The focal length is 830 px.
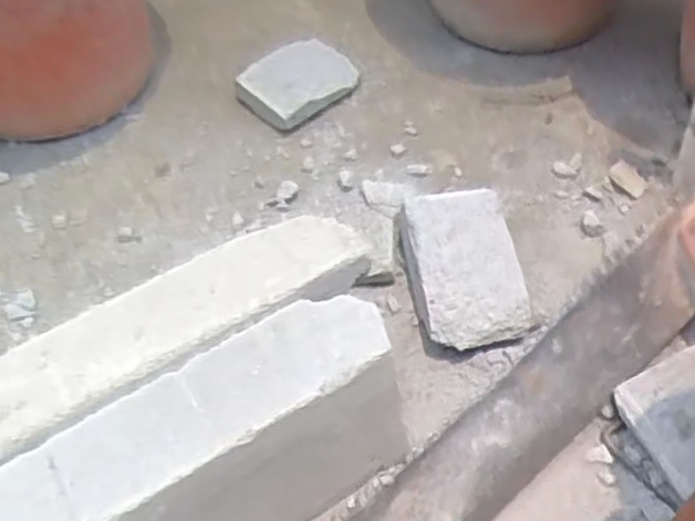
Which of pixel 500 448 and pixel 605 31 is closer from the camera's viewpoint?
pixel 500 448

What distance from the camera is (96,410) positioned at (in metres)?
0.49

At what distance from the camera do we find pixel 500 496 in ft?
1.77

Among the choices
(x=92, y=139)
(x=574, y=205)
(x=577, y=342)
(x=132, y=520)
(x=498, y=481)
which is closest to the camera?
(x=132, y=520)

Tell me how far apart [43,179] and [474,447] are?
0.46 metres

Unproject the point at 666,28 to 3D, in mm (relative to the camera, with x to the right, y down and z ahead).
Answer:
(322, -235, 821)

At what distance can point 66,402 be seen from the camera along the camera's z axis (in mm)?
490

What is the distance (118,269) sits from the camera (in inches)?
27.40

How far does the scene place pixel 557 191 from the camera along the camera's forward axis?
2.354ft

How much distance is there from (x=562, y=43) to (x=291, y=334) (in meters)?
0.48

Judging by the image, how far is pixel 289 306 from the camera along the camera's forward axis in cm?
52.6

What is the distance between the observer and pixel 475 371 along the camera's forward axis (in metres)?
0.61

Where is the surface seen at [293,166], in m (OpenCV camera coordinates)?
(-0.048, -0.085, 0.749)

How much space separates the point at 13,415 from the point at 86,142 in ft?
1.22

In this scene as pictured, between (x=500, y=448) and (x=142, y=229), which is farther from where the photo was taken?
(x=142, y=229)

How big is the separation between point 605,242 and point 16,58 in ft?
1.66

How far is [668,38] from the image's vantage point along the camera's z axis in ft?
2.67

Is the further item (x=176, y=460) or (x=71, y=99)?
(x=71, y=99)

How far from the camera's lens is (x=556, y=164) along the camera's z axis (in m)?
0.73

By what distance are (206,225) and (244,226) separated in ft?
0.12

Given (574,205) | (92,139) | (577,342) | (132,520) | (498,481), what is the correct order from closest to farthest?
(132,520), (498,481), (577,342), (574,205), (92,139)

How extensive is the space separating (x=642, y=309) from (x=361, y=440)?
0.24 m

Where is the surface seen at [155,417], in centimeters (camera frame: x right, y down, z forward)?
(-11.0, 9.0, 48.2)
